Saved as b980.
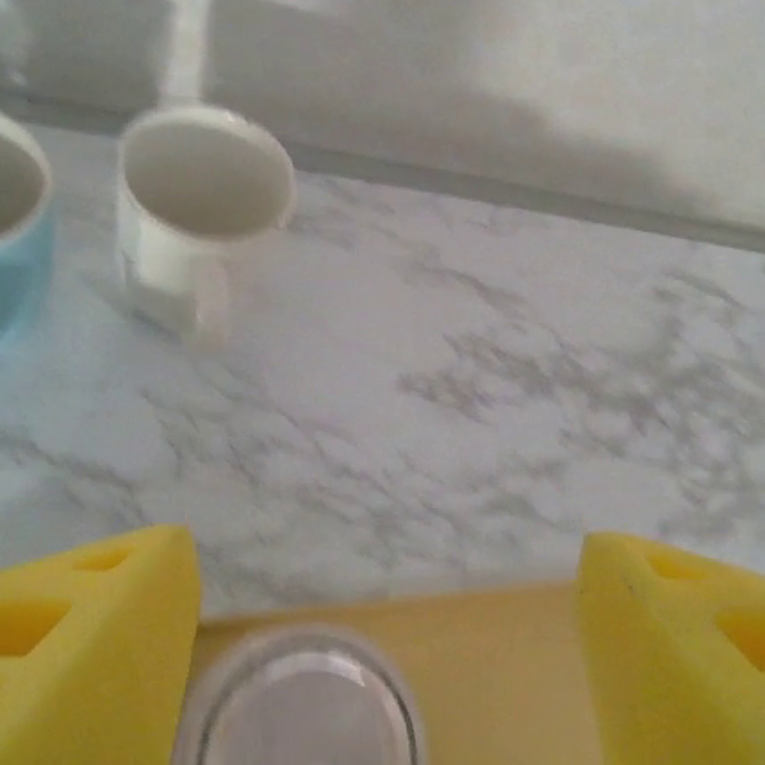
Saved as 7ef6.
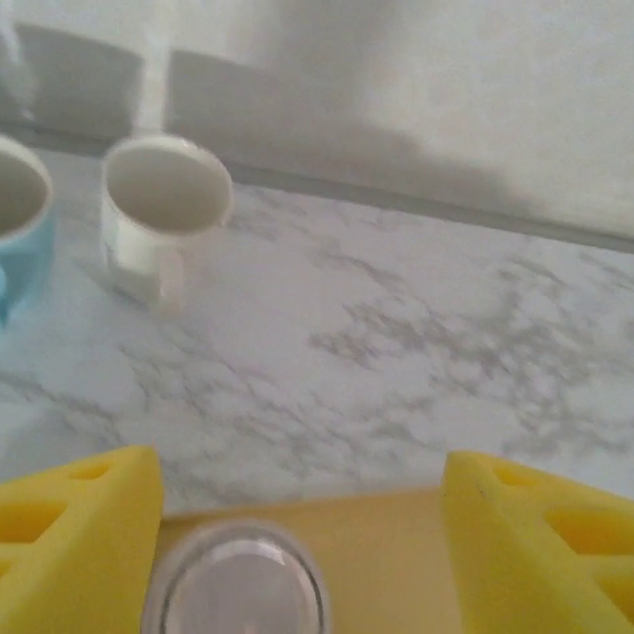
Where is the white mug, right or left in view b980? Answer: left
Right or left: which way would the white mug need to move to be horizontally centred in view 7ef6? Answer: right
